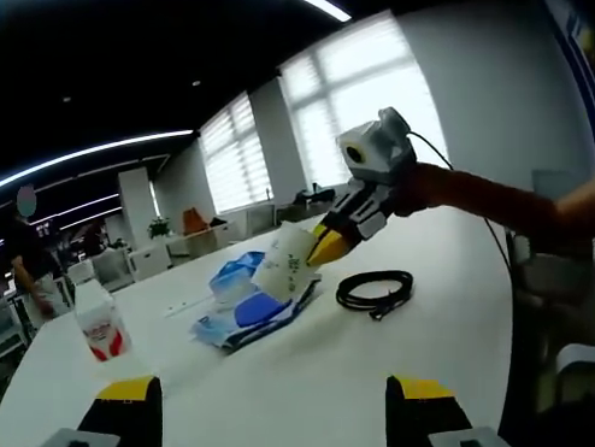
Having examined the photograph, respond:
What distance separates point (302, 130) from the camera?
305.8cm

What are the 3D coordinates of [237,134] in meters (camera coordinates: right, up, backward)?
(-0.936, 1.467, -3.882)

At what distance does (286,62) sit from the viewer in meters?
2.922

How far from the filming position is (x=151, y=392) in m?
0.075

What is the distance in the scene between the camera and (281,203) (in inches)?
139.11

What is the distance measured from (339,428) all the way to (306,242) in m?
0.200

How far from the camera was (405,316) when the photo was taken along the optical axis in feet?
1.020

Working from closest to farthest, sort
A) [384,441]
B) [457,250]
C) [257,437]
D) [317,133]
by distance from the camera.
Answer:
1. [384,441]
2. [257,437]
3. [457,250]
4. [317,133]

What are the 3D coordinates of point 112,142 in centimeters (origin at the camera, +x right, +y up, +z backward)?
(-300.7, 147.6, -326.8)

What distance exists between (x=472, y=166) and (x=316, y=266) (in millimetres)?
2221

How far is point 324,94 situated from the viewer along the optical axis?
269.1 cm

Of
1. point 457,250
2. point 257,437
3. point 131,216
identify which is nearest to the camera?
point 257,437

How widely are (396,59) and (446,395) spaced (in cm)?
275.2

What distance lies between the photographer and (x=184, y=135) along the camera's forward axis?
4.493 m

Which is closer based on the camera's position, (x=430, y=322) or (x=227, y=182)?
(x=430, y=322)

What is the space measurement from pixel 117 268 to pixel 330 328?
2.696m

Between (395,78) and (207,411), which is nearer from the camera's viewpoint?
(207,411)

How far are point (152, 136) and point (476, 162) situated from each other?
183.40 inches

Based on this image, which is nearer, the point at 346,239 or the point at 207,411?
the point at 207,411

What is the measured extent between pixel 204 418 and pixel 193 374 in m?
0.088

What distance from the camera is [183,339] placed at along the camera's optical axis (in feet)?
1.172

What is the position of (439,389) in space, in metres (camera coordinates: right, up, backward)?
(0.061, -0.065, -0.076)

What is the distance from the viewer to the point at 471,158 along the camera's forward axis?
70.86 inches
